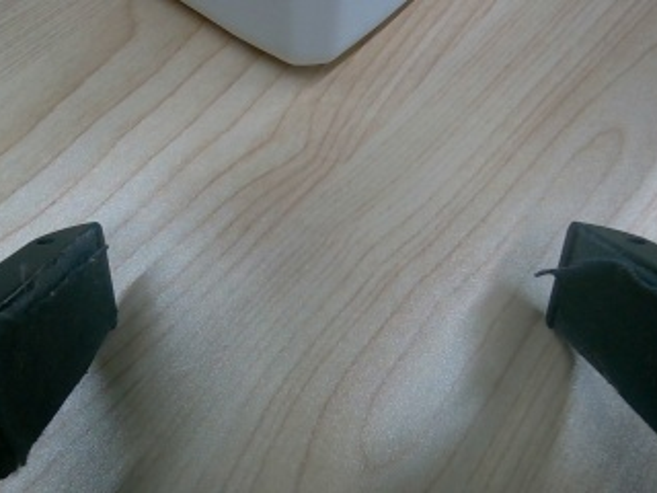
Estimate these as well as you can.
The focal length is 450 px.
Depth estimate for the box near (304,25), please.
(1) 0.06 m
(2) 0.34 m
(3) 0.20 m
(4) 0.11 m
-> (4)
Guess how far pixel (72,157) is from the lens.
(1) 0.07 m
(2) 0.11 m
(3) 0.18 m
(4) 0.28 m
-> (2)
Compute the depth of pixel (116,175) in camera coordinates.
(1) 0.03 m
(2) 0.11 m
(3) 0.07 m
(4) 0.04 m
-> (2)
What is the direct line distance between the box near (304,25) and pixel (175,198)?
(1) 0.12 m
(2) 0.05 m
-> (2)
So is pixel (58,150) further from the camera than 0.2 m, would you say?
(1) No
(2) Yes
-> (1)
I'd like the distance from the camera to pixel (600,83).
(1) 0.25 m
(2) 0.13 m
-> (2)
